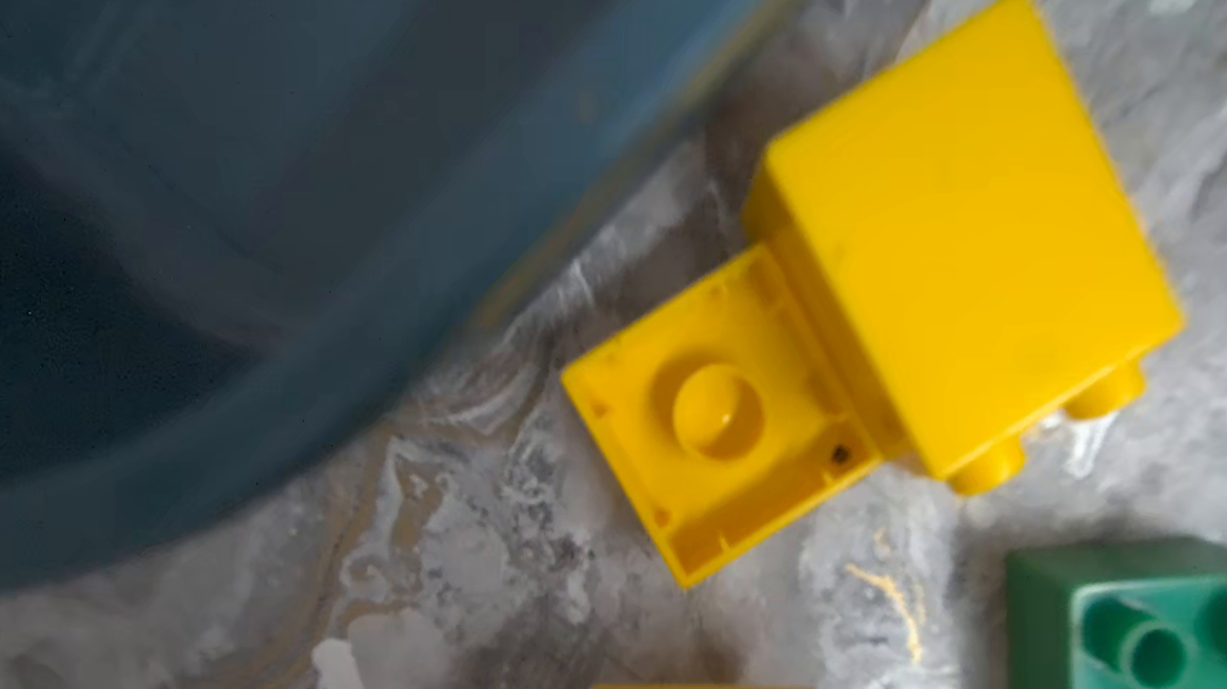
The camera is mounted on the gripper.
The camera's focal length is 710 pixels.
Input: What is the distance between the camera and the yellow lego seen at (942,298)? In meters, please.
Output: I'd estimate 0.076m.
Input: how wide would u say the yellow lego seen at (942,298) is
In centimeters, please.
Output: I'd say 4.3cm.
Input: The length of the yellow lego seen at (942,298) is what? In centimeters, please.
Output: My estimate is 6.6cm.
